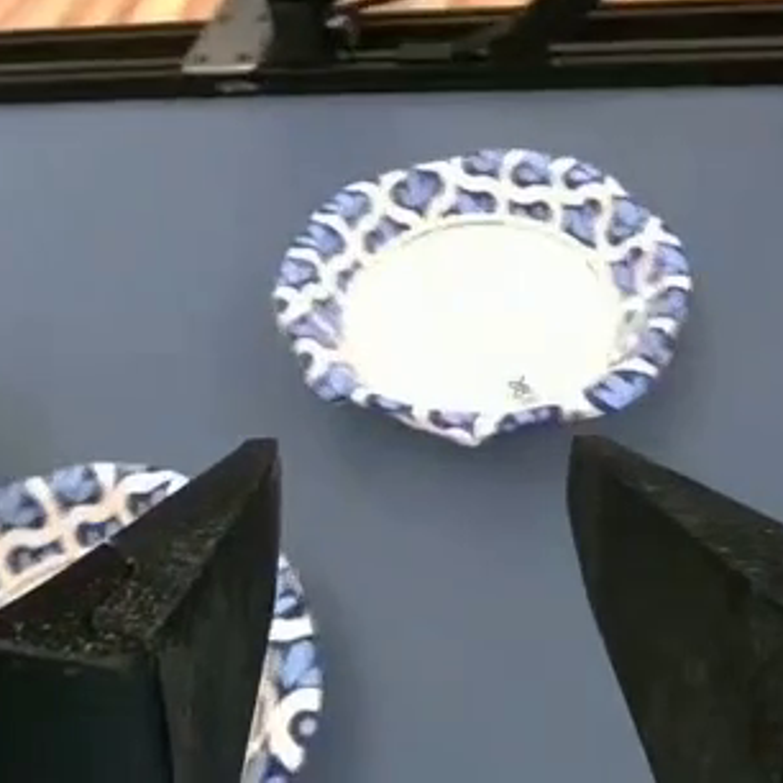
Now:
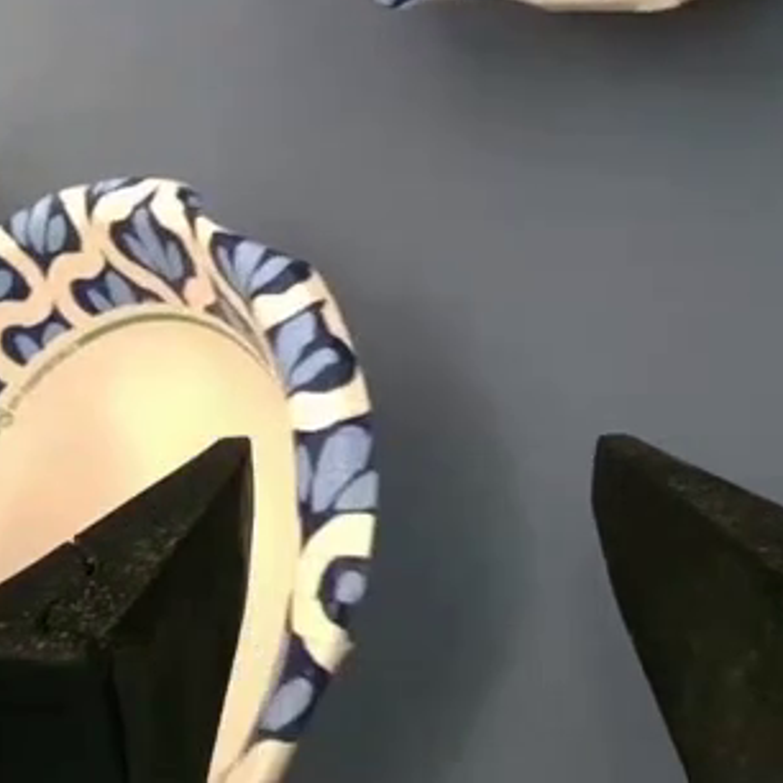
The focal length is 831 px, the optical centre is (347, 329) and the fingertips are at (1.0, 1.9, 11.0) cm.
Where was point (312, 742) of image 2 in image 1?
out of view
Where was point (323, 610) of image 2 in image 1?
[291, 738]
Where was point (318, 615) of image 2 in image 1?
[288, 741]
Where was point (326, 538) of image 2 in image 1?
[293, 700]
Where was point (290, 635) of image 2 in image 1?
[269, 754]
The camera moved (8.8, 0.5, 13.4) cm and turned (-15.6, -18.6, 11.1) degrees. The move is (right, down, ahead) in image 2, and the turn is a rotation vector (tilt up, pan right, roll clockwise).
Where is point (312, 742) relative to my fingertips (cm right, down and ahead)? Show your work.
In image 1: out of view, so can't triangulate
Depth ≈ 17.4 cm
Right of the camera = (x - centre x) * depth / focal length = (312 - 347) * 17.4 / 831 = -0.7 cm
Down from the camera = (y - centre y) * depth / focal length = (742 - 329) * 17.4 / 831 = 8.6 cm
From the fingertips = (right, down, depth) - fingertips = (-0.7, 8.6, 17.4) - (1.0, 1.9, 11.0) = (-1.7, 6.7, 6.4) cm
Would closing now pinch that exact spot? no
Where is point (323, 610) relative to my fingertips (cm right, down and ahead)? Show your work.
In image 1: (291, 738)
Lens distortion: small
Corrected for the turn = (291, 738) rotated by (15.6, 18.6, -11.1) degrees = (615, 473)
Parallax in x = 615 - 323 = 292 px
Pixels from centre = 615 - 347 = 268 px
Depth = (focal length * move right - pixels from centre * move ahead) / parallax = (831 * 8.8 - 268 * 13.4) / 292 = (7312.8 - 3591.2) / 292 = 3721.6 / 292 = 12.7 cm
Right of the camera = (x - centre x) * depth / focal length = (323 - 347) * 12.7 / 831 = -0.4 cm
Down from the camera = (y - centre y) * depth / focal length = (610 - 329) * 12.7 / 831 = 4.3 cm
From the fingertips = (right, down, depth) - fingertips = (-0.4, 4.3, 12.7) - (1.0, 1.9, 11.0) = (-1.4, 2.4, 1.7) cm
Would closing now pinch that exact spot? no
